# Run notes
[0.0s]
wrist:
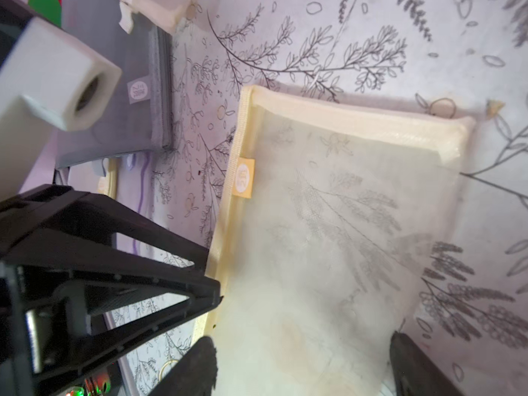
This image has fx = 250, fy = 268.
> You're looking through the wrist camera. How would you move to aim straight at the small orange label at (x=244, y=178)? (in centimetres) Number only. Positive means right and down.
-3.5, -3.6
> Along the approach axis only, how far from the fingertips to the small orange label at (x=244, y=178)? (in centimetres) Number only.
7.8
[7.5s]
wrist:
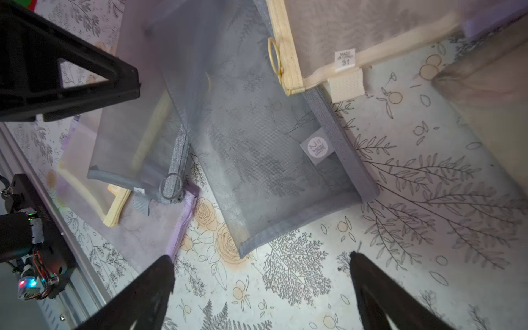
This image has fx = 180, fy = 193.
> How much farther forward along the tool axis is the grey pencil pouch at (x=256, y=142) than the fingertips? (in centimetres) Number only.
9.8
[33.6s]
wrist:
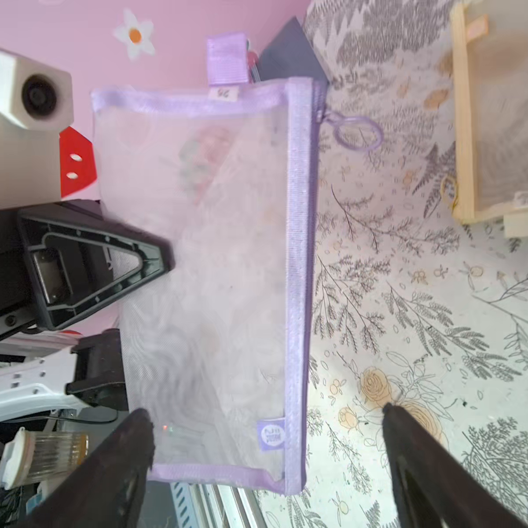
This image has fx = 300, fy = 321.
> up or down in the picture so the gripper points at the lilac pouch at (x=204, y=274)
up
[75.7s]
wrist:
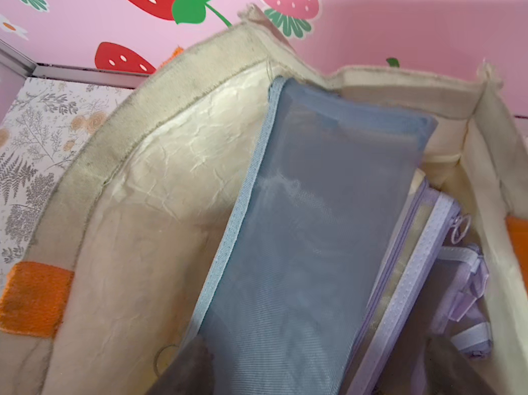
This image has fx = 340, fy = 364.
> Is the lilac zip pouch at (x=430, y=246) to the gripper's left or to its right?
right
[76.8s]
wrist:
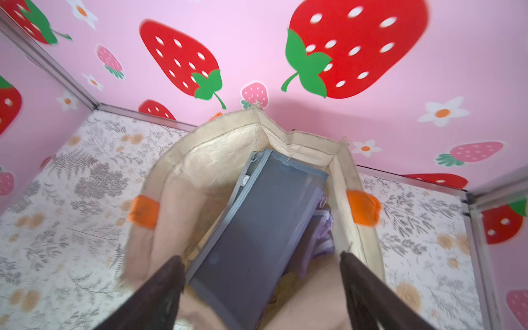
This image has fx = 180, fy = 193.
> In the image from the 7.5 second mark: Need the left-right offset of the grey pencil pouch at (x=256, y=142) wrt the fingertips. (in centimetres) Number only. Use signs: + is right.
-0.5
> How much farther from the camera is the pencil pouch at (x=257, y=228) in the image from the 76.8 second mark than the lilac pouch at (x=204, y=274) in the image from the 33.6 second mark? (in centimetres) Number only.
15.3
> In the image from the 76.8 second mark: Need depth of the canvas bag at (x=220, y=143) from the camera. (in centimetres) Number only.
31.3
